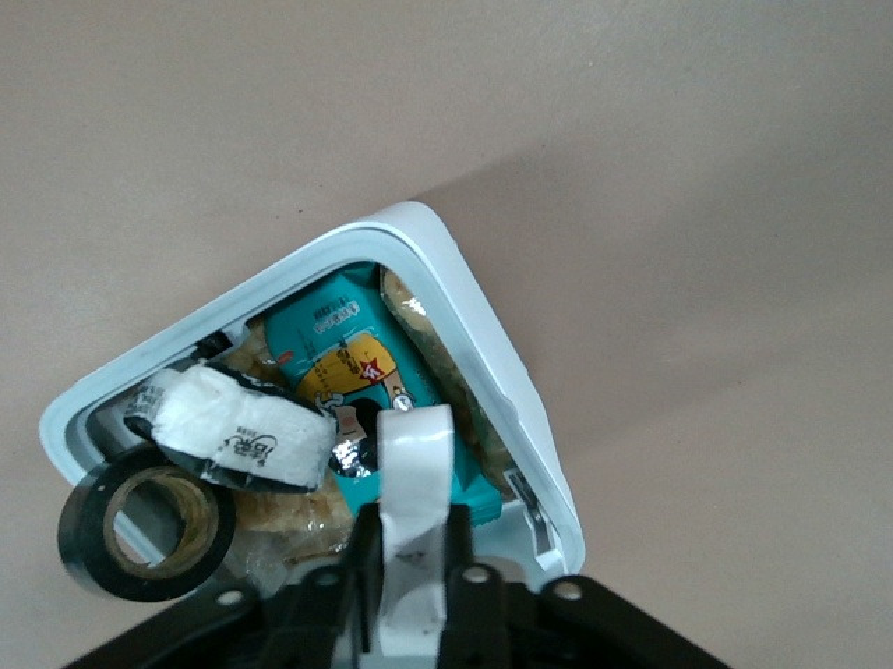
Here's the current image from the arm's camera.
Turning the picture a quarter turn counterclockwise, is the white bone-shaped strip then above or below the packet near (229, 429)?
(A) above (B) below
A
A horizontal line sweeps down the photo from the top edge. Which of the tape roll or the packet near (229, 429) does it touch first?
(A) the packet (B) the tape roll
A
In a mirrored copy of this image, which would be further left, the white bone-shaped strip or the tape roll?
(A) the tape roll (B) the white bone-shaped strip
B
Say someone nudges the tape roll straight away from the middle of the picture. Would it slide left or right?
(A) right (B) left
B
